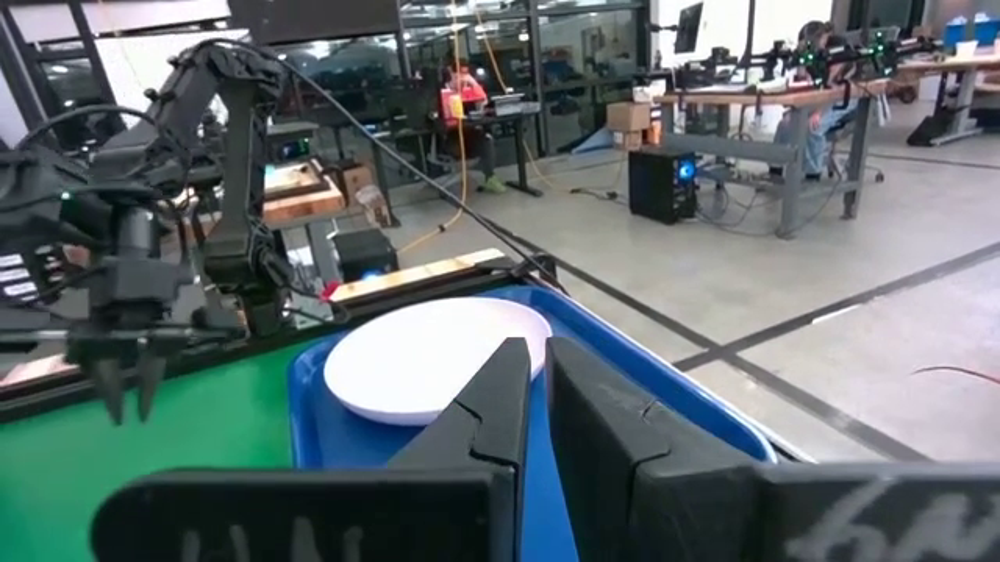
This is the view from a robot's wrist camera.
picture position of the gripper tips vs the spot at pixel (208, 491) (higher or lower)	higher
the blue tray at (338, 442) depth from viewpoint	18.9 in
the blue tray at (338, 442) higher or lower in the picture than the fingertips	lower
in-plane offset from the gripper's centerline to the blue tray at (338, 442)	6.4 in left / 10.2 in down
